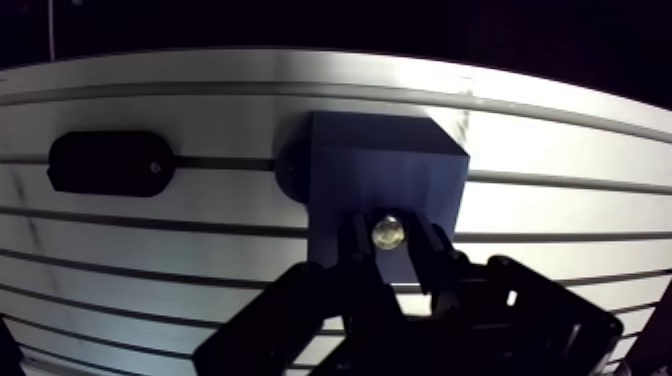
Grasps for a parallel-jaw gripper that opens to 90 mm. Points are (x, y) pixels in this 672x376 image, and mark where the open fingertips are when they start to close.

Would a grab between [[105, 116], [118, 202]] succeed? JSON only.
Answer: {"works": true}

